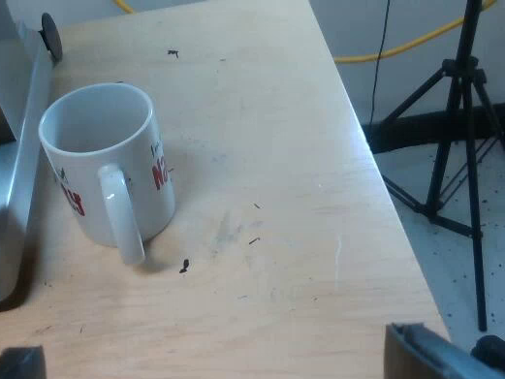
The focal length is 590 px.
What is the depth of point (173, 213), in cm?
47.5
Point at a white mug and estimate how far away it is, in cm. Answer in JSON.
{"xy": [101, 140], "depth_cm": 47.0}
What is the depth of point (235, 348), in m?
0.39
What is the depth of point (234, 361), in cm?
38.2
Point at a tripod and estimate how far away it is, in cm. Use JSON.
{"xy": [467, 77], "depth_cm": 108.6}
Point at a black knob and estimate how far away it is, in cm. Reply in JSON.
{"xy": [49, 33], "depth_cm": 63.1}
